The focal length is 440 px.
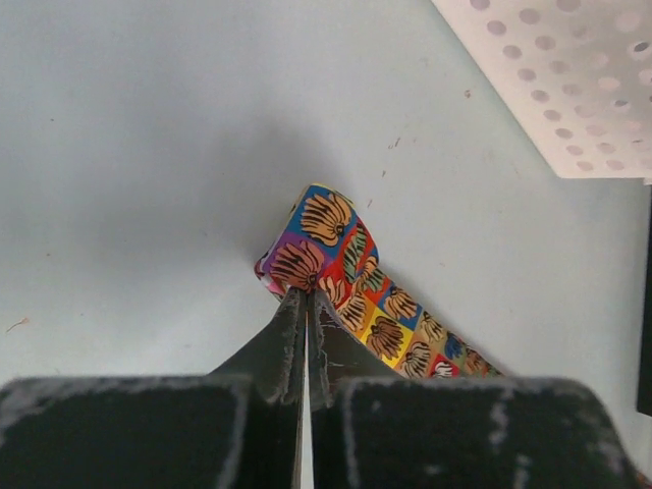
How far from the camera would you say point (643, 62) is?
0.613ft

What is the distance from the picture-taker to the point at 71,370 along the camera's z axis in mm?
127

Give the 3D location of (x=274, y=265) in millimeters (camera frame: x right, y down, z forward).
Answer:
(-17, 7, 141)

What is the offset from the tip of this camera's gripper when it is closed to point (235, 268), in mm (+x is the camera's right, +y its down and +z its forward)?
(-26, -9, 7)

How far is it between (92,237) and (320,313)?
72 millimetres

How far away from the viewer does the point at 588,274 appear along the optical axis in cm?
31.9

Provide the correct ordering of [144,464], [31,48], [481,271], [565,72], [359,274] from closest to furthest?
[144,464], [31,48], [359,274], [565,72], [481,271]

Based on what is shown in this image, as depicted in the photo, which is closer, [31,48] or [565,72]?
[31,48]

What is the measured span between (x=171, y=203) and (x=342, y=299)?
0.068 m

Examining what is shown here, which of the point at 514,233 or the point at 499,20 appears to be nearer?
the point at 499,20

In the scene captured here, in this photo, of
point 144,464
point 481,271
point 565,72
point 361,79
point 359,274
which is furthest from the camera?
point 481,271

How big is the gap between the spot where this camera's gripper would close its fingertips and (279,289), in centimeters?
1.0

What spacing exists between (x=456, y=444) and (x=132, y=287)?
126 mm

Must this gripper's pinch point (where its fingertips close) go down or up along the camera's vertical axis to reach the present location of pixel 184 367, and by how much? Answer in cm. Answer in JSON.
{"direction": "down", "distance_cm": 2.4}

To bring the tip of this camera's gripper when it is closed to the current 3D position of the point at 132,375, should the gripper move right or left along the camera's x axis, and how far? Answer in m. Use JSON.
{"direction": "left", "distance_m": 0.055}

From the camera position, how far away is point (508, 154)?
252 millimetres

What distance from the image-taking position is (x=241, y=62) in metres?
0.152

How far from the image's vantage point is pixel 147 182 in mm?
136

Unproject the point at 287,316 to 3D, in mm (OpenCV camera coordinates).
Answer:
(-10, 19, 113)

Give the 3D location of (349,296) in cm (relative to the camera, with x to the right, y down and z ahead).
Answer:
(0.9, 2.0, 16.5)

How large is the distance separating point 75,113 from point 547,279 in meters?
0.276

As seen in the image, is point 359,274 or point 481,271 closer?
point 359,274

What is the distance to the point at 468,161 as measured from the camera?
22.9cm

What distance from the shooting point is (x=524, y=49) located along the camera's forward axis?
0.675 ft

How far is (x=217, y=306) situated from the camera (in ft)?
0.501

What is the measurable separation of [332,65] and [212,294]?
10.1 centimetres

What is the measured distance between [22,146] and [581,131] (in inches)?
9.96
